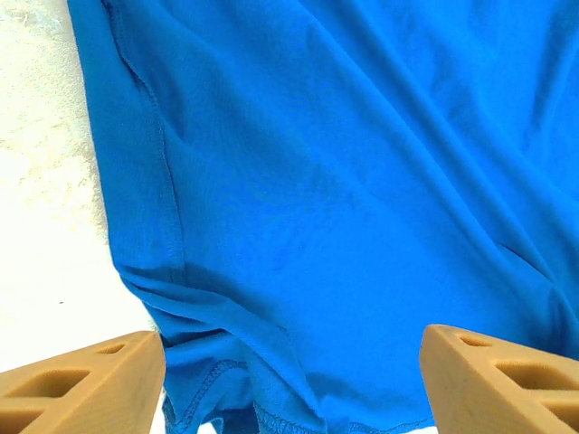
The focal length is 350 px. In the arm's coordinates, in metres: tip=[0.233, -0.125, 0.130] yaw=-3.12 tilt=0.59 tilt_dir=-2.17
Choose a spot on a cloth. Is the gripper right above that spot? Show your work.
Cloth: pixel (336, 176)
Going straight down, the gripper lands at: (214, 276)
Offset right in the picture: about 0.072 m
Offset up in the picture: about 0.059 m
Picture right, in the arm's axes = (cos(yaw), sin(yaw)) = (cos(-3.12), sin(-3.12)) = (-1.000, -0.022)
Picture up, in the arm's axes = (-sin(yaw), cos(yaw)) = (0.022, -1.000)
Move = offset right * picture right + offset up * picture up = 0.072 * (-1.000, -0.022) + 0.059 * (0.022, -1.000) = (-0.071, -0.061) m
Goal = tip + move = (0.233, -0.125) + (-0.071, -0.061) = (0.162, -0.186) m
Distance to move = sqrt((-0.071)^2 + (-0.061)^2) = 0.094 m
Lined up (within 0.02 m)? 0.094 >= 0.02, so no
